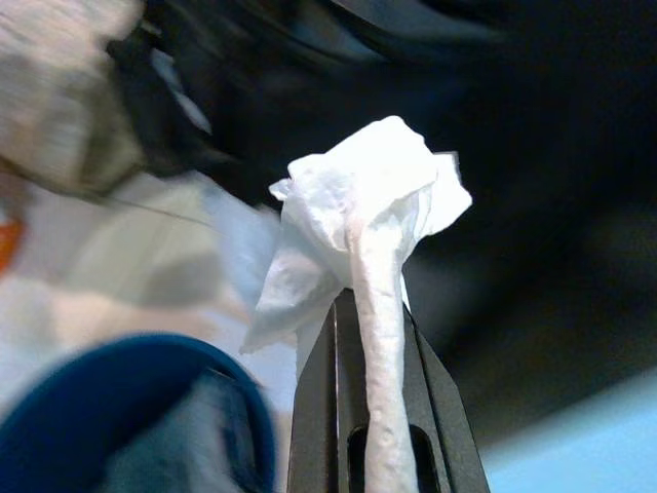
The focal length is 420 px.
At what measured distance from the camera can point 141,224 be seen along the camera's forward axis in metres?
0.96

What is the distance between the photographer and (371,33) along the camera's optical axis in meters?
0.30

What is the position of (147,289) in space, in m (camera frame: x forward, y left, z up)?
(0.873, 0.376, -0.098)

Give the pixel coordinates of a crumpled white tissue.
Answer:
(360, 196)

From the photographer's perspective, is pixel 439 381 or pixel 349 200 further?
pixel 349 200

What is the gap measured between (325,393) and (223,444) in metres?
0.48

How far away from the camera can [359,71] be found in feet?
1.05

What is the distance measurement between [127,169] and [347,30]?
2.637 feet

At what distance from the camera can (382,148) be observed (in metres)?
0.11

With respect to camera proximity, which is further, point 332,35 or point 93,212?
point 93,212

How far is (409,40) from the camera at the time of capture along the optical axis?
0.963ft

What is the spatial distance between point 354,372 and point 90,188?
3.089 ft

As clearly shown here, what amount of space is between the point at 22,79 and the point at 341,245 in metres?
0.85

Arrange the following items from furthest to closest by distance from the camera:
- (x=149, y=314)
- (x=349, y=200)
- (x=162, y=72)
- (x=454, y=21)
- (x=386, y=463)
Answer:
(x=149, y=314), (x=162, y=72), (x=454, y=21), (x=349, y=200), (x=386, y=463)

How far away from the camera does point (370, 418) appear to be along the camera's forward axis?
69 mm

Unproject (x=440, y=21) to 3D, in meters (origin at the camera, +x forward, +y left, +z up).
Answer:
(0.315, -0.085, 0.166)

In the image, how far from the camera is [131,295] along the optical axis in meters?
0.86

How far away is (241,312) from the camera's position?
87.5 cm
